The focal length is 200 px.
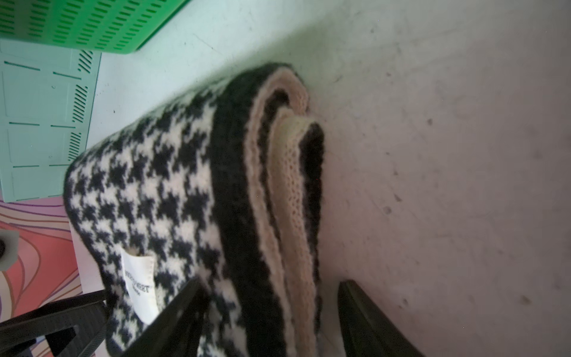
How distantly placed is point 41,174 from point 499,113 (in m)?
0.522

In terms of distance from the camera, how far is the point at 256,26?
0.115 metres

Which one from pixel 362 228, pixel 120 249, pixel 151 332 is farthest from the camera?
pixel 120 249

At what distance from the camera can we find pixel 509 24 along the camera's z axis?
62 mm

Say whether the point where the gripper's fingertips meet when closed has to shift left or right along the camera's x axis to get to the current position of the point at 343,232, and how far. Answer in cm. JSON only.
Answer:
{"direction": "right", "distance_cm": 3.1}

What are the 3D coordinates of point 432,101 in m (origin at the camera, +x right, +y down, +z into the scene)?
(0.057, -0.026, 0.074)

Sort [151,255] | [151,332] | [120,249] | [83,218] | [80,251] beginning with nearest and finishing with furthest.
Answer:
[151,332] → [151,255] → [120,249] → [83,218] → [80,251]

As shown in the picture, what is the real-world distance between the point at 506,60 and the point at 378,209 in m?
0.060

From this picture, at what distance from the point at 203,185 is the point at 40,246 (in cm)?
68.0

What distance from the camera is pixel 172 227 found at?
0.095m

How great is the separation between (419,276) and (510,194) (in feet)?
0.133

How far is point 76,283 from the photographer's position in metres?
0.493

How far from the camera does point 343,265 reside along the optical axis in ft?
0.323

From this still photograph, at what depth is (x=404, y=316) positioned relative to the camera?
85 mm

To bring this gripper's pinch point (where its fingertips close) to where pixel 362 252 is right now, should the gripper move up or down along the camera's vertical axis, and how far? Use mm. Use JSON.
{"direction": "up", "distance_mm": 19}

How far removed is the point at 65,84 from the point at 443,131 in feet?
1.292

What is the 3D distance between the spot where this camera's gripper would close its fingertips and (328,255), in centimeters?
3.0

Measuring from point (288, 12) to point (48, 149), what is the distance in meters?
0.407

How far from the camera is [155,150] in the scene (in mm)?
97

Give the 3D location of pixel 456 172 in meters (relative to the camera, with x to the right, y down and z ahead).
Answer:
(0.064, -0.002, 0.072)

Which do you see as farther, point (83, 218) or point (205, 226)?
point (83, 218)

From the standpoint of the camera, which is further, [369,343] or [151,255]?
[151,255]

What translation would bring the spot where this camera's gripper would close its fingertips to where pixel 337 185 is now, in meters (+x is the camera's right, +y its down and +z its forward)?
(0.028, -0.047, 0.002)

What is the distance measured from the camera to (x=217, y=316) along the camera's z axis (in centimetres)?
8.3

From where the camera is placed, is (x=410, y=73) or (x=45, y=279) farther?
(x=45, y=279)

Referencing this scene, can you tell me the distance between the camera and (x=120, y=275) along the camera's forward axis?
14.9 cm

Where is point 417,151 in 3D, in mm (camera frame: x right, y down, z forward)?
(55, -10, 78)
